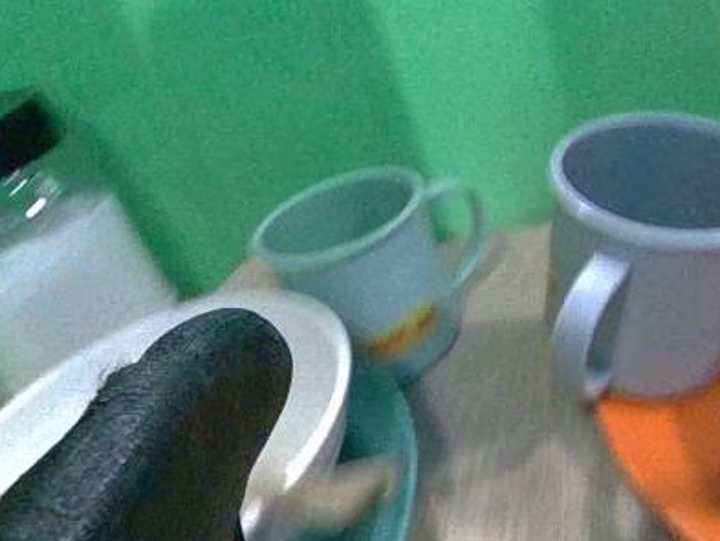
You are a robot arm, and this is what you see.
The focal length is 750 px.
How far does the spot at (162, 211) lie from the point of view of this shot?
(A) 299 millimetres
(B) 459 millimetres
B
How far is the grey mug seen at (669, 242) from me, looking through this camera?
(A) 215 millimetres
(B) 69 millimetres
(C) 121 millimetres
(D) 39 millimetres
A
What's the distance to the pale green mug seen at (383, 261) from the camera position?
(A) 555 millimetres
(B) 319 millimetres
B
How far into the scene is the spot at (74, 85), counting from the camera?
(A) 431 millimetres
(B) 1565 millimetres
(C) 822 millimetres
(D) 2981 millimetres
A
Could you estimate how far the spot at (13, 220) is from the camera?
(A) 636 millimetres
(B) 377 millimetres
B
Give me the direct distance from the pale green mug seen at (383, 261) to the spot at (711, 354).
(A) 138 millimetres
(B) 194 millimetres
A
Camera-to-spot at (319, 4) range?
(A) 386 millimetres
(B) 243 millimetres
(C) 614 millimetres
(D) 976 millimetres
A
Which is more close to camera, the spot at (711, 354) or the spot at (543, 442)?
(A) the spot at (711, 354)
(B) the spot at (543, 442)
A
